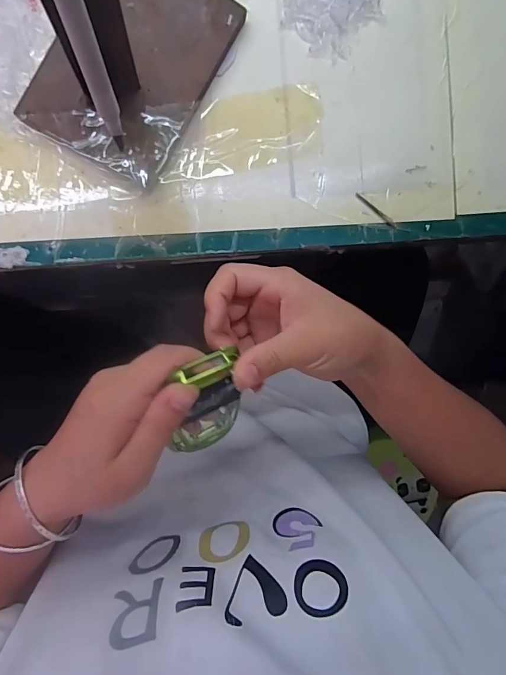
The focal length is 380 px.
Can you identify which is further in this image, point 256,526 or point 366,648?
point 256,526

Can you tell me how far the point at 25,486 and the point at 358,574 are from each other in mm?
204

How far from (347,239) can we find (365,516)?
215 millimetres

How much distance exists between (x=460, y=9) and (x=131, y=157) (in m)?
0.29

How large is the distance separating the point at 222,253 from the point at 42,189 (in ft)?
0.44

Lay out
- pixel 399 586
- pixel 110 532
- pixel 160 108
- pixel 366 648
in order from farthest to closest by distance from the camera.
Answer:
pixel 110 532 → pixel 160 108 → pixel 399 586 → pixel 366 648

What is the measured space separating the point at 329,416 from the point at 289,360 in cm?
25.6

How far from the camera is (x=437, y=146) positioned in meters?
0.31

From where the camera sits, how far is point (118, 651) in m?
0.21

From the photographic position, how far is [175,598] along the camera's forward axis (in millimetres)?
227

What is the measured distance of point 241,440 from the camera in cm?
37.6

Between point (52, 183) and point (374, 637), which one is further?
point (52, 183)

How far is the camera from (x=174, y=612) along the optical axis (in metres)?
0.22

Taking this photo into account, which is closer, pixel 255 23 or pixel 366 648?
pixel 366 648

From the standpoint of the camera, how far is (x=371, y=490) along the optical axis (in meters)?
0.33

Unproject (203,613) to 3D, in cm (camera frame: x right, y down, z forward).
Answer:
(-2.9, 16.0, 22.0)

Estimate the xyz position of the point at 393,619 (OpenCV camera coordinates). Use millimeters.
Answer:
(78, 157, 212)

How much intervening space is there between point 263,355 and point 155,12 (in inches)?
10.02

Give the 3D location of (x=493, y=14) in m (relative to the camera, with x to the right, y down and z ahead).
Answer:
(0.195, -0.261, 0.315)

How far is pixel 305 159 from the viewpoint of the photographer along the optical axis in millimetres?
300

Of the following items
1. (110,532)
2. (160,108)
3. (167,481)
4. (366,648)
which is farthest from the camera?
(167,481)

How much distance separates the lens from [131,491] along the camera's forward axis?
193 mm

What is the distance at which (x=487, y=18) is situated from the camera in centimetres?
31.4
